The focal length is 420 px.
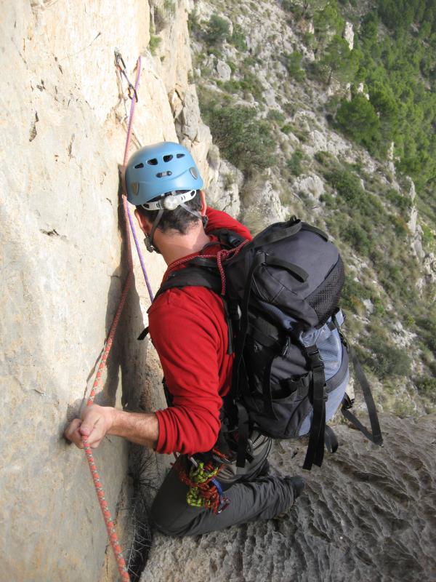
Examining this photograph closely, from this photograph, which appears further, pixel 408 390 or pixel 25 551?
pixel 408 390

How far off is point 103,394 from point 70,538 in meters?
0.70

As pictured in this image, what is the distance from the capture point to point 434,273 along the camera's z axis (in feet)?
127

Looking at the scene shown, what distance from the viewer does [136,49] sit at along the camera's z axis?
475 cm

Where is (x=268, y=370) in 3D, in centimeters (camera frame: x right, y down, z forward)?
(24, 38, 201)

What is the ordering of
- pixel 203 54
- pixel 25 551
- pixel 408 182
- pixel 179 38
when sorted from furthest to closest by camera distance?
pixel 408 182 → pixel 203 54 → pixel 179 38 → pixel 25 551

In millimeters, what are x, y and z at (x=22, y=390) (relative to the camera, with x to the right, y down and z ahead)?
(-728, 369, 1574)

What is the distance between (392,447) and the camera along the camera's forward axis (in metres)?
3.49

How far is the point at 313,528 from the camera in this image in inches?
112

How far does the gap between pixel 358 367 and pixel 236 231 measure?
4.06 feet

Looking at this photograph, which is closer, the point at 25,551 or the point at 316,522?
the point at 25,551

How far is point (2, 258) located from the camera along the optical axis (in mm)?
1498

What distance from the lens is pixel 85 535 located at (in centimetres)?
203

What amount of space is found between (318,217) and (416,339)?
1086 centimetres

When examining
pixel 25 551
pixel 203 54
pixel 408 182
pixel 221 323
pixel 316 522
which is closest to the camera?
pixel 25 551

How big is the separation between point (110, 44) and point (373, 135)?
47.2m

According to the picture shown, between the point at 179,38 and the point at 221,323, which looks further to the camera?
the point at 179,38

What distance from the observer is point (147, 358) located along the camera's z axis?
11.6ft

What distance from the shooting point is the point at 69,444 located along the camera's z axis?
1.87 m

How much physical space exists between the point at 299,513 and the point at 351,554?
0.54 m

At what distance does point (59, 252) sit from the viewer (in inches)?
76.5

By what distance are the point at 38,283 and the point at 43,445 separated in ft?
2.12

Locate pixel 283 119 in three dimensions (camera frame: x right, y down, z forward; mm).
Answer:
(5477, -14252, 35281)
